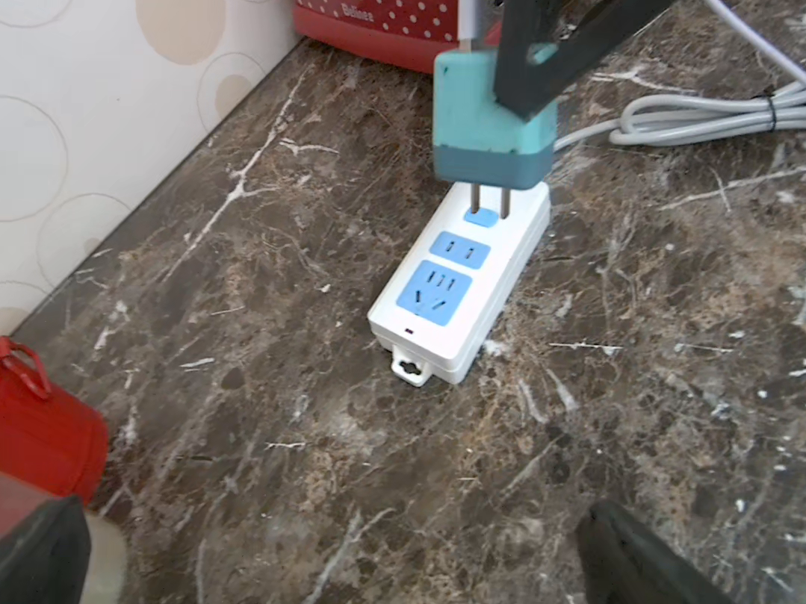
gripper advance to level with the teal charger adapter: 11 centimeters.
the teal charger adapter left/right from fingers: 6 centimeters right.
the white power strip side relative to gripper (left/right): Right.
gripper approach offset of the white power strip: 17 centimeters.
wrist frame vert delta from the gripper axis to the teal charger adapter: 3 centimeters up.
